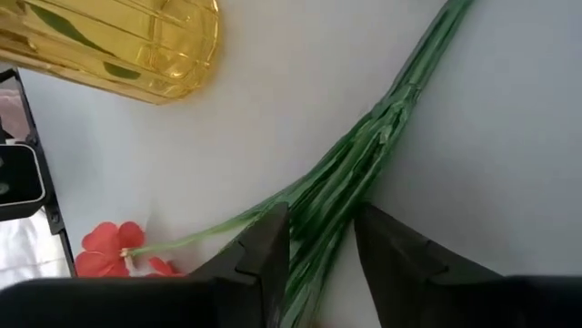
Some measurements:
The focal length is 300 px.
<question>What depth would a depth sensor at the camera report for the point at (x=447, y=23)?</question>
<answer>About 87 mm.</answer>
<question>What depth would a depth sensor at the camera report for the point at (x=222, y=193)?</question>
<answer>About 136 mm.</answer>
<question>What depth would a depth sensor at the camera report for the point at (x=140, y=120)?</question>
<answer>About 161 mm.</answer>
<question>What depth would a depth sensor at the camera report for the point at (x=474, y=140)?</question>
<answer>About 86 mm.</answer>
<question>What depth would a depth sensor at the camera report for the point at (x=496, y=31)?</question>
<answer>About 82 mm.</answer>
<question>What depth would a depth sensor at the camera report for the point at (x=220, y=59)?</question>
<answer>About 131 mm.</answer>
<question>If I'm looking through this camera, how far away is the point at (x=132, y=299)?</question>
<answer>About 35 mm.</answer>
